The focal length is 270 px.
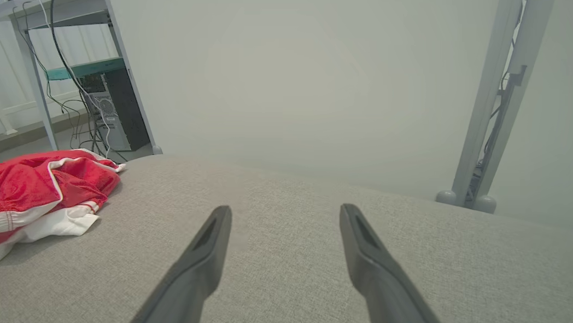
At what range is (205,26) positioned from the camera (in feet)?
2.353

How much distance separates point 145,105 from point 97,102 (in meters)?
0.863

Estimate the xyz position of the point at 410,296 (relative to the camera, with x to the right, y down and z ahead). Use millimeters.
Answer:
(31, 34, 64)

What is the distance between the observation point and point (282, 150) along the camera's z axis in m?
0.766

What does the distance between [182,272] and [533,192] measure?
27.19 inches

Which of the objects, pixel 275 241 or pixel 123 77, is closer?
pixel 275 241

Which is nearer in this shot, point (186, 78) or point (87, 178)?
point (87, 178)

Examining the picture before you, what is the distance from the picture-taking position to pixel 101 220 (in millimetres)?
345

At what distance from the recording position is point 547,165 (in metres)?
0.497

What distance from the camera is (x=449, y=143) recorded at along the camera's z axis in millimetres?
566

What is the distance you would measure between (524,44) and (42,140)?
2.769 m

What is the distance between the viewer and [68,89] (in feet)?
7.244

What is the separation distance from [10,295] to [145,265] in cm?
13.8

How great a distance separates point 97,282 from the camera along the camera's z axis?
248 millimetres

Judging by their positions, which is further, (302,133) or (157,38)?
(157,38)

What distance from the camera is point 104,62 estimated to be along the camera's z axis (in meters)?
1.482

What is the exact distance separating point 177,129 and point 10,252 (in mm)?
661

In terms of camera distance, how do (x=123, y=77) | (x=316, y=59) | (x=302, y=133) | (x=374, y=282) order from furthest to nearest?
(x=123, y=77)
(x=302, y=133)
(x=316, y=59)
(x=374, y=282)

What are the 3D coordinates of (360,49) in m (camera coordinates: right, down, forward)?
(0.149, -0.227, 0.577)

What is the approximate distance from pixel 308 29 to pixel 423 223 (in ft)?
1.564

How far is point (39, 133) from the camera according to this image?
2071 millimetres

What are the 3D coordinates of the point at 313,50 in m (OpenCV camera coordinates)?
(0.059, -0.242, 0.622)

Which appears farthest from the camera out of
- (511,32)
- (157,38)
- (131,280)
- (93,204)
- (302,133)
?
(157,38)
